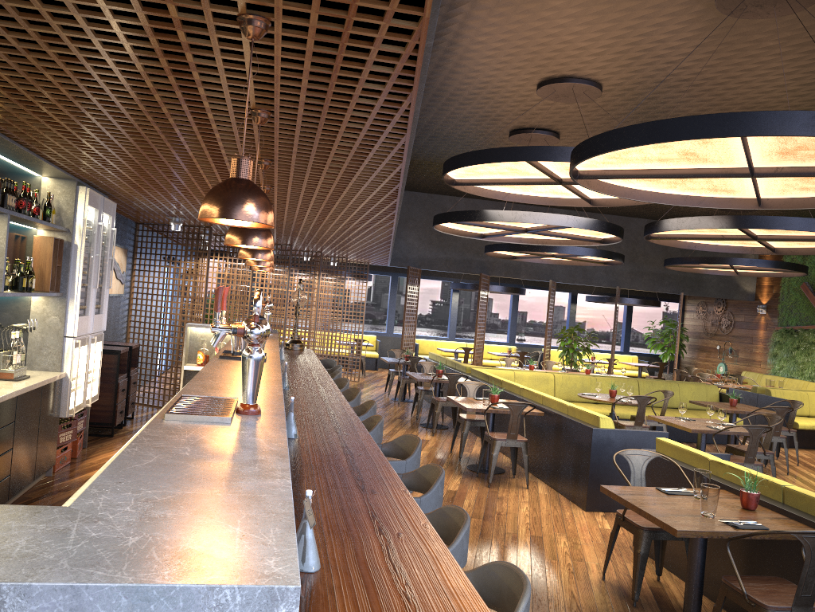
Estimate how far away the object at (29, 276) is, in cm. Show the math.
Endpoints: (29, 257), (30, 291)
Physical span ~ 27.1 cm
Span in pixels = sqrt((30 - 29)**2 + (291 - 257)**2) = 34 px
Focal length ~ 710 px
Distance = focal length * physical span / span in pixels = 710 * 27.1 / 34 = 565.9 cm
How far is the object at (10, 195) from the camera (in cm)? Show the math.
Endpoints: (13, 181), (9, 209)
Physical span ~ 20.2 cm
Span in pixels = sqrt((13 - 9)**2 + (209 - 181)**2) = 28 px
Distance = focal length * physical span / span in pixels = 710 * 20.2 / 28 = 512.2 cm
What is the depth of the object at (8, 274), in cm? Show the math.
Endpoints: (8, 258), (7, 291)
Physical span ~ 25.6 cm
Span in pixels = sqrt((8 - 7)**2 + (291 - 258)**2) = 33 px
Distance = focal length * physical span / span in pixels = 710 * 25.6 / 33 = 550.8 cm
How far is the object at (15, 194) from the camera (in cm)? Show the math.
Endpoints: (15, 181), (15, 210)
Physical span ~ 21.9 cm
Span in pixels = 210 - 181 = 29 px
Distance = focal length * physical span / span in pixels = 710 * 21.9 / 29 = 536.2 cm
